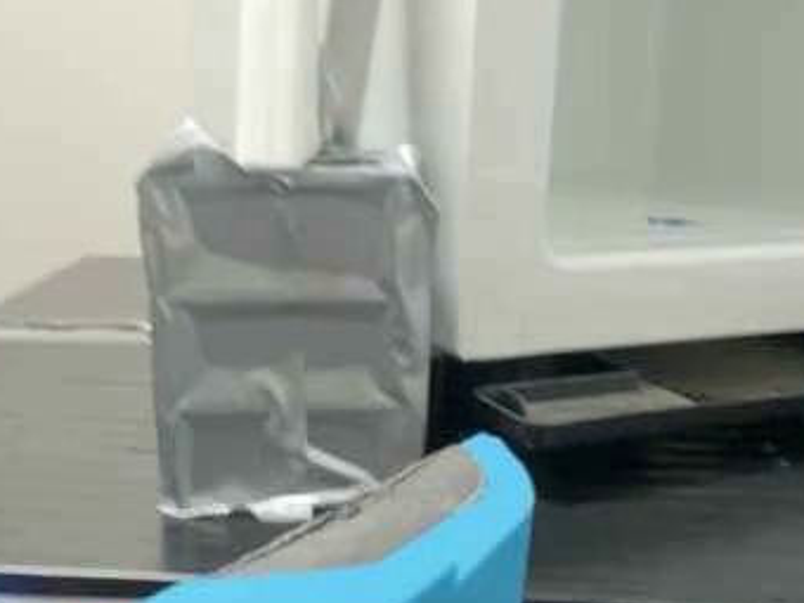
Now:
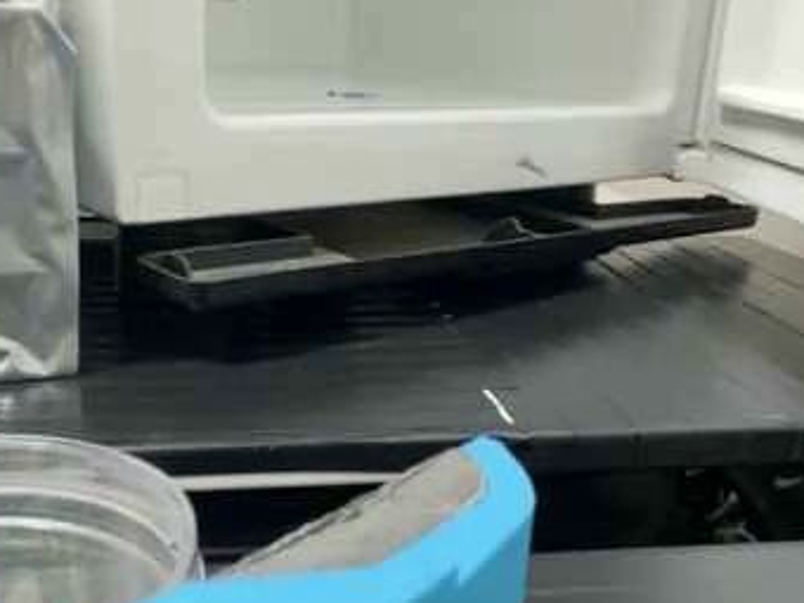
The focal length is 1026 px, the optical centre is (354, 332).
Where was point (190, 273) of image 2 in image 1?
[526, 411]
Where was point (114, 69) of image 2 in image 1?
[464, 218]
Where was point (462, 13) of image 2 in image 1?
[783, 129]
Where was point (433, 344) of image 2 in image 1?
[773, 494]
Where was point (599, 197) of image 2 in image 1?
out of view
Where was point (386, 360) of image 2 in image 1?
[724, 511]
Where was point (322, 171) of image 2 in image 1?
[652, 308]
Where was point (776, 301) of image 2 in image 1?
out of view
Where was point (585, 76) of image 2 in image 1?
out of view
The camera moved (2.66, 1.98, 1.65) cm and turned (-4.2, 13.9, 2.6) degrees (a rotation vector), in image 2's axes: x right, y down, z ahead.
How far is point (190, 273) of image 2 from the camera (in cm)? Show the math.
Match in image 1: (526, 411)
Lens distortion: small
Corrected for the turn = (526, 411) rotated by (4.2, -13.9, -2.6) degrees = (277, 333)
Shift in x = 277 - 190 = 87 px
Pixels from centre = 277 - 354 = -77 px
Depth = (focal length * move right - pixels from centre * move ahead) / shift = (1026 * 2.66 - (-77) * 1.65) / 87 = (2729.16 - (-127.05)) / 87 = 2856.21 / 87 = 32.8 cm
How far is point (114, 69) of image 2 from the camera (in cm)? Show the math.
Match in image 1: (464, 218)
Lens distortion: small
Corrected for the turn = (464, 218) rotated by (4.2, -13.9, -2.6) degrees = (206, 141)
Shift in x = 206 - 114 = 92 px
Pixels from centre = 206 - 354 = -148 px
Depth = (focal length * move right - pixels from centre * move ahead) / shift = (1026 * 2.66 - (-148) * 1.65) / 92 = (2729.16 - (-244.2)) / 92 = 2973.36 / 92 = 32.3 cm
